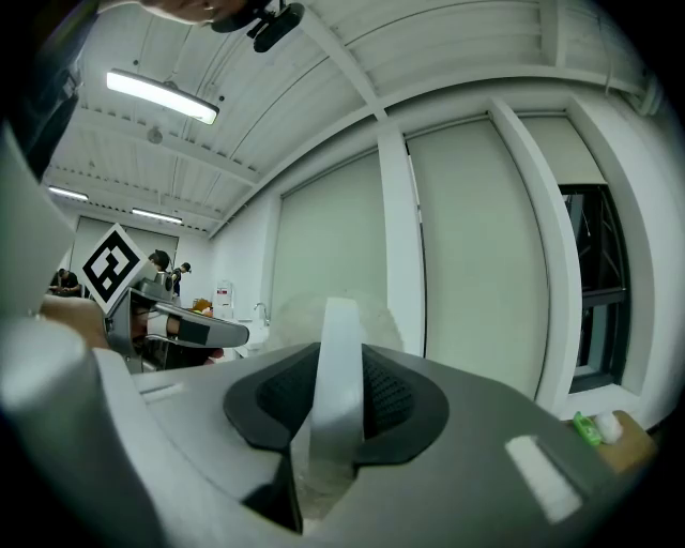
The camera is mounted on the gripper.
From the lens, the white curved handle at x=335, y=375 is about 0.08 metres away.
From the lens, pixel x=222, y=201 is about 2.86 metres away.
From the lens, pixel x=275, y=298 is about 2.00 metres away.
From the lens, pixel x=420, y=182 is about 1.11 metres away.
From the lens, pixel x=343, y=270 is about 1.43 metres away.
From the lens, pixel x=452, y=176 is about 0.96 metres away.
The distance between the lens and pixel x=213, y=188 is 2.41 metres.
